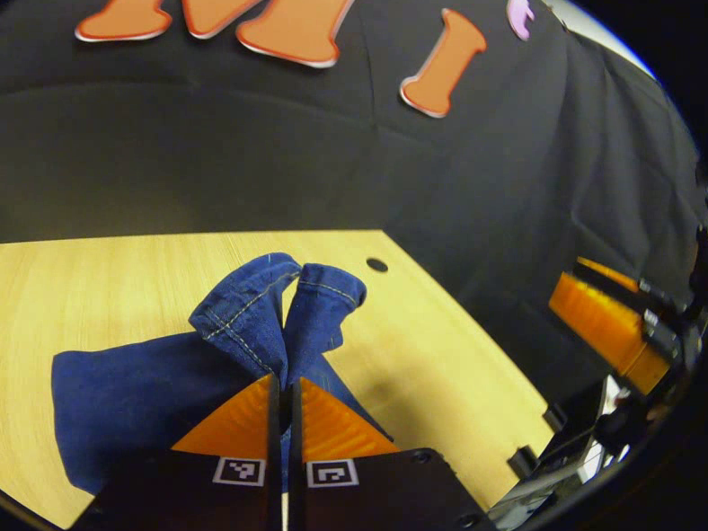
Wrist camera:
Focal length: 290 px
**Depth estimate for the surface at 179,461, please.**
2.1 inches

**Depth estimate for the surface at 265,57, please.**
10.8 inches

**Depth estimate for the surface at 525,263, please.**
35.4 inches

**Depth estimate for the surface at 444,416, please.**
15.3 inches

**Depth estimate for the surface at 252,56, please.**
10.3 inches

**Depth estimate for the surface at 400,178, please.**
25.3 inches

